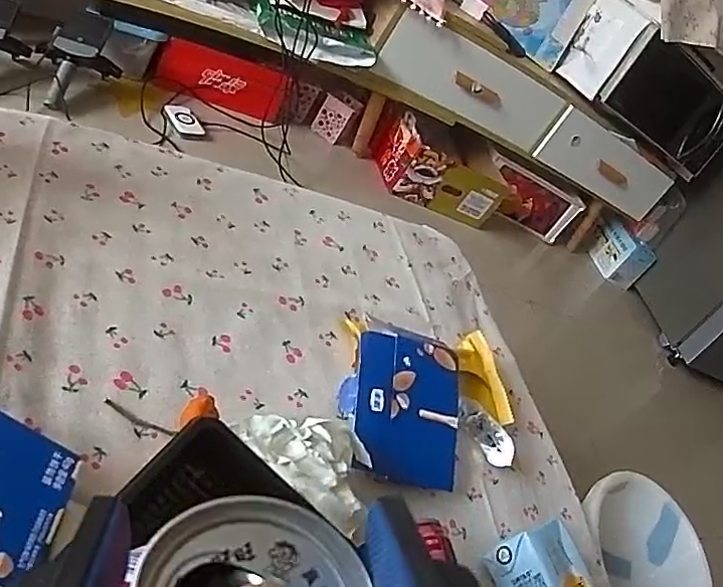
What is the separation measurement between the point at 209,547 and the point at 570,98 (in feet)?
4.83

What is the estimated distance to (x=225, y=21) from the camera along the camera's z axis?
107.4 cm

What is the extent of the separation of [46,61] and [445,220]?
0.93 m

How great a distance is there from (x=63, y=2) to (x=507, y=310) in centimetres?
108.1

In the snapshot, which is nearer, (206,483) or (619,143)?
(206,483)

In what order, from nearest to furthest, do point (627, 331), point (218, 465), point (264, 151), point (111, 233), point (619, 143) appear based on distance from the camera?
point (218, 465) → point (111, 233) → point (264, 151) → point (619, 143) → point (627, 331)

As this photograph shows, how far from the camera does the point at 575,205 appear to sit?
1.66 metres

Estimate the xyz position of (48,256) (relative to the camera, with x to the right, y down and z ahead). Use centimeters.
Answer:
(-17.5, -2.4, 31.9)

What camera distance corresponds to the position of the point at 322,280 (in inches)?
17.28

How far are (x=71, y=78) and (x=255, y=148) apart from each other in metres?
0.39

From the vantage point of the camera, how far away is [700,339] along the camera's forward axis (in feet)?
5.34

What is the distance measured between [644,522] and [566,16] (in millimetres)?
1276

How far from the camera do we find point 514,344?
1.21 metres

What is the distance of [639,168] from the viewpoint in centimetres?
154.5

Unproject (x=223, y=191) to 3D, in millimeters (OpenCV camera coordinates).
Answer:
(-101, -77, 451)

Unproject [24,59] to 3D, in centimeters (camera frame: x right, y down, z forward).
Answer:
(-62.2, -47.3, 100.8)

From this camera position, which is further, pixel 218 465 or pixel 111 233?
pixel 111 233

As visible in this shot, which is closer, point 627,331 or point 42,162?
point 42,162

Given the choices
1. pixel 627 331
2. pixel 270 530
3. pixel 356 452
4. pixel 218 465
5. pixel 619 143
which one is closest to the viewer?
pixel 270 530

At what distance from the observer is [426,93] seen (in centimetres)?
129.3

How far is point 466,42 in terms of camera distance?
1220mm

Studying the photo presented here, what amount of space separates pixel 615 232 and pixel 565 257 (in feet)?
0.80

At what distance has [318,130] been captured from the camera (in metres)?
1.39
